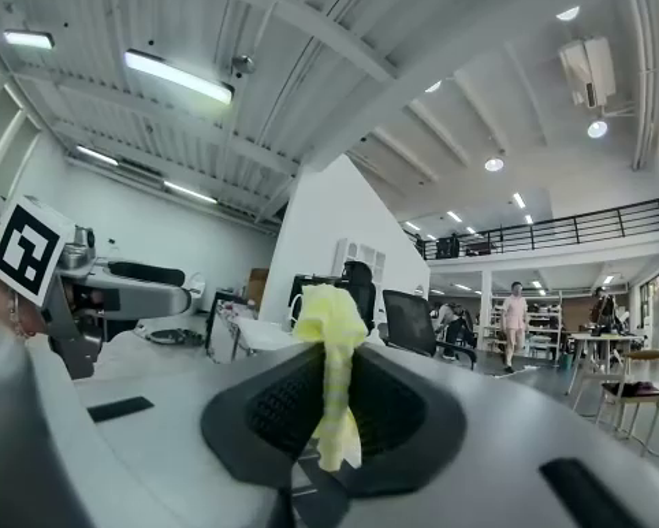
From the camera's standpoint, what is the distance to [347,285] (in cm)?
157.3

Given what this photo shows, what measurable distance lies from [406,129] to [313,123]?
4723mm

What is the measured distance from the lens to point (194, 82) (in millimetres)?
1182

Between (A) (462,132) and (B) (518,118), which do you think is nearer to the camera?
(B) (518,118)

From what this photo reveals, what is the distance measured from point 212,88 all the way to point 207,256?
4009mm

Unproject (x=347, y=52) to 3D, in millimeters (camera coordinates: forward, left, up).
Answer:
(967, -104, 1402)

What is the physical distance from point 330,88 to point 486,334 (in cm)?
639.9

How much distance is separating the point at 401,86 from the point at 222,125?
86.76 inches

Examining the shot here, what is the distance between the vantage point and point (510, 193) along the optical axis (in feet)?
15.363

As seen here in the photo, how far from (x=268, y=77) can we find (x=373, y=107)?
3.337 ft

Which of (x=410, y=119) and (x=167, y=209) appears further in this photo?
(x=410, y=119)

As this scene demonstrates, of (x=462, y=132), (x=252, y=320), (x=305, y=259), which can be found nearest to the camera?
(x=252, y=320)

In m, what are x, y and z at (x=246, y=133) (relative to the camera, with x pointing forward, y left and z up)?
(2.228, 1.077, 1.628)

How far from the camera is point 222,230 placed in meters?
4.716

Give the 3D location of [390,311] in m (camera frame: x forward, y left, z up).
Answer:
(1.331, -0.400, -0.318)

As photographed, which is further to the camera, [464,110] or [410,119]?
[410,119]

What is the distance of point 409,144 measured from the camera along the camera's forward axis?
5628mm

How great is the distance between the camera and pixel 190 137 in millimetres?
2454

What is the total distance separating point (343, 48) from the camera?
0.944 meters

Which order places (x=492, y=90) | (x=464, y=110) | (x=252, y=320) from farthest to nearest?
1. (x=464, y=110)
2. (x=492, y=90)
3. (x=252, y=320)

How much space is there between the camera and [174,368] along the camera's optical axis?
1742mm

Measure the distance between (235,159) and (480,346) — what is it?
708.2 cm

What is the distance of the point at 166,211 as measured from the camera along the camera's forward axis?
397.7 cm
